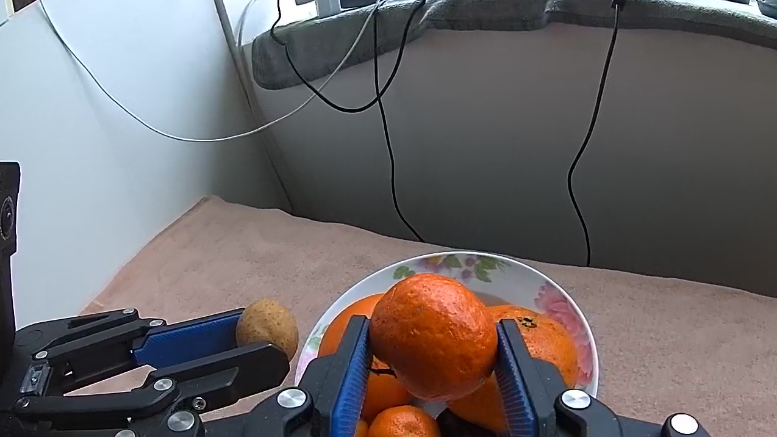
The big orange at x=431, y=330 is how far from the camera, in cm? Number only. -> 10
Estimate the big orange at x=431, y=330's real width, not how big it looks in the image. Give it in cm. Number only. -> 4
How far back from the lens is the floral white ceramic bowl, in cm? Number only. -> 25
